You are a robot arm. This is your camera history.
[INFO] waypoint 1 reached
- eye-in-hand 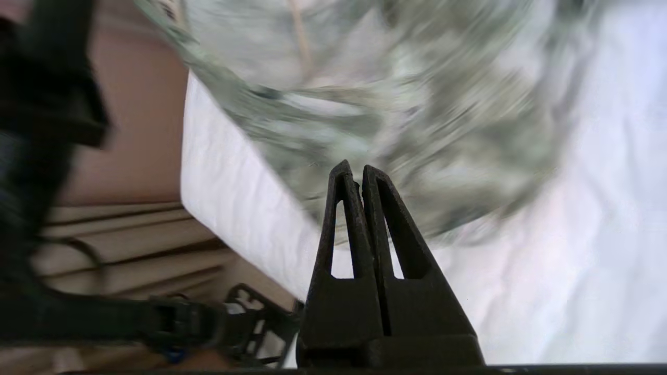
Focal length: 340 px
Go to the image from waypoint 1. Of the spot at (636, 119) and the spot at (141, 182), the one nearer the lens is the spot at (636, 119).
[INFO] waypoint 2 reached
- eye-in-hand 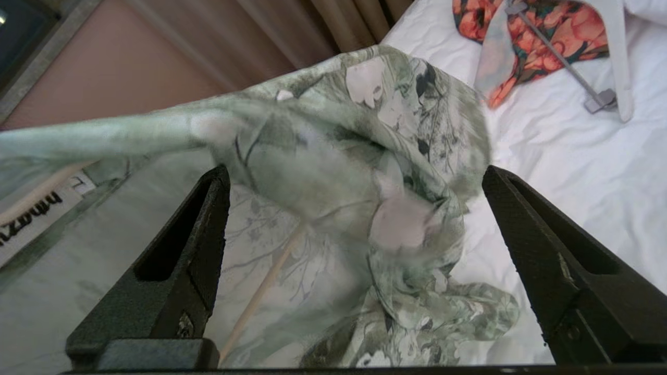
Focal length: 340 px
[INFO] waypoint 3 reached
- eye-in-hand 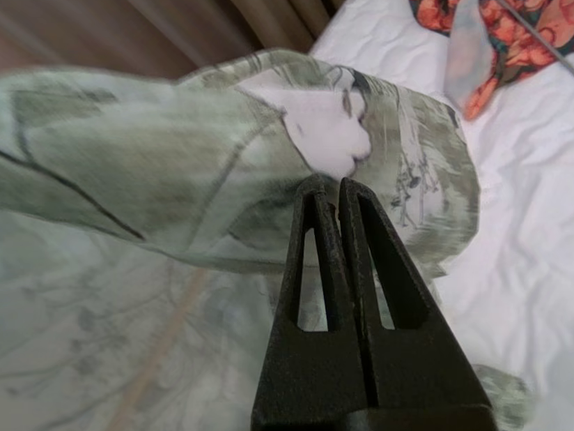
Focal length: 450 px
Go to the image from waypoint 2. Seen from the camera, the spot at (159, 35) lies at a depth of 135.2 cm.
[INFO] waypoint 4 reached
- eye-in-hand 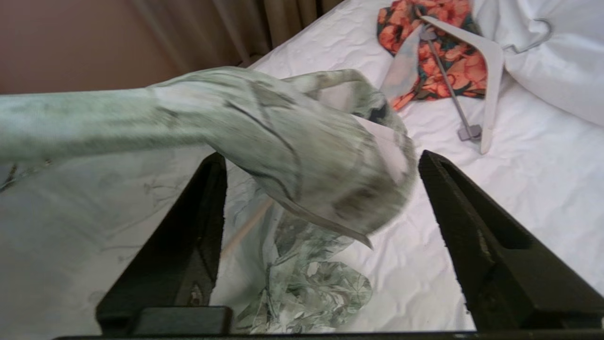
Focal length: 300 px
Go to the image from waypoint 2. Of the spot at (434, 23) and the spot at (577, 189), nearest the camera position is the spot at (577, 189).
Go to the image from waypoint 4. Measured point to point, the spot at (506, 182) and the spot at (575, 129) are 21.6 cm apart.
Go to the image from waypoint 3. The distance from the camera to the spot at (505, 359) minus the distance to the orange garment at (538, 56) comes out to -13.1 cm.
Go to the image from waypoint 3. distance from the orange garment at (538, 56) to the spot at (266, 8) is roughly 108.5 cm
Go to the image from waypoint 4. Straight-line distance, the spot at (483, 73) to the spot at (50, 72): 168.5 cm.
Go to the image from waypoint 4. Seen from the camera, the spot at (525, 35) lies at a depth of 69.4 cm.
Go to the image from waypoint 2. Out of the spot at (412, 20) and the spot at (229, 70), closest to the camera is the spot at (412, 20).
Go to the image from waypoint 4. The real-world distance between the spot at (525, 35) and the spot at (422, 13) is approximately 29.0 cm.
